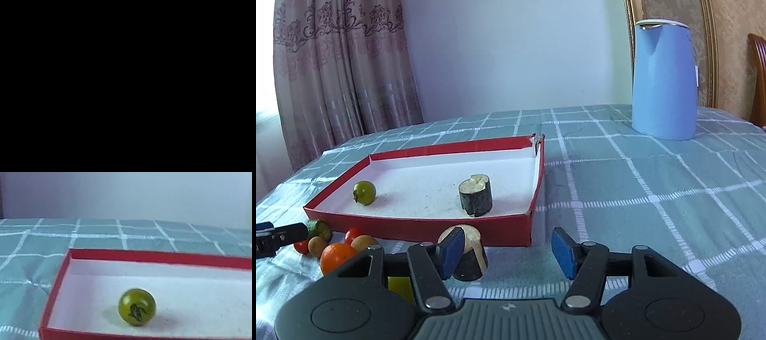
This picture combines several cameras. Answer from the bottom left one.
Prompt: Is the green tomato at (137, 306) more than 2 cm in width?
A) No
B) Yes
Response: B

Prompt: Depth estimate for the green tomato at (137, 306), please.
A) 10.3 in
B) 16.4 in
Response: A

